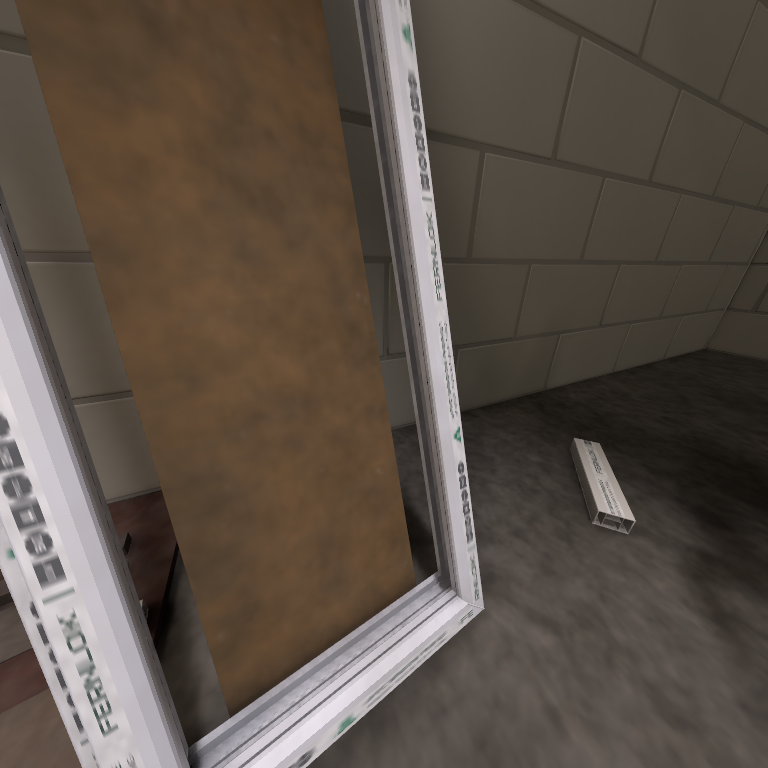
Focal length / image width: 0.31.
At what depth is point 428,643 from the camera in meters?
0.31

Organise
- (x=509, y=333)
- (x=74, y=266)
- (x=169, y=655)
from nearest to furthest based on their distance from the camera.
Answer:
(x=169, y=655)
(x=74, y=266)
(x=509, y=333)

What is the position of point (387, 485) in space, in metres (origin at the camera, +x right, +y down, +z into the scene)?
(0.005, 0.134, 0.360)

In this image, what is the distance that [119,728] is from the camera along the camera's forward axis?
0.582 feet

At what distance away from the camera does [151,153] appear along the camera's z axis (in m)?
0.23

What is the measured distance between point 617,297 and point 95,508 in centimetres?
140.7

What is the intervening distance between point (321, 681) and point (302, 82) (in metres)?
0.64

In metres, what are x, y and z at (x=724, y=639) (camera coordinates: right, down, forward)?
(0.453, 0.340, 0.363)

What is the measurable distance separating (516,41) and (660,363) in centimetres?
148.4

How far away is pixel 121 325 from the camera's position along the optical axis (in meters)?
0.22

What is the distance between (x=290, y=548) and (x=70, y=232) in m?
0.53

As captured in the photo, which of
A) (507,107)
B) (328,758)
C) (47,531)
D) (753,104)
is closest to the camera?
(47,531)

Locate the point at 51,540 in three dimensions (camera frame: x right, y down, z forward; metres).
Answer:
(-0.193, 0.091, 0.158)

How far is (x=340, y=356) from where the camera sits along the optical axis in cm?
31.9

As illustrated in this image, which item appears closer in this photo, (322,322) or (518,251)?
(322,322)

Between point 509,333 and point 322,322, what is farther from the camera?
point 509,333

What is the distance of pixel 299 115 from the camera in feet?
0.93

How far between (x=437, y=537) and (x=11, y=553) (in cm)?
39.4

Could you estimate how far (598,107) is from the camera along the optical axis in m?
0.67

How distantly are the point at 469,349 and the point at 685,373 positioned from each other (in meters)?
1.19

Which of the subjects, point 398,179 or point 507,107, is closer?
point 398,179

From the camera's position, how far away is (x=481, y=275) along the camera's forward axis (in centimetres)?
71.7

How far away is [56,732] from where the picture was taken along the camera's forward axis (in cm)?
27.4
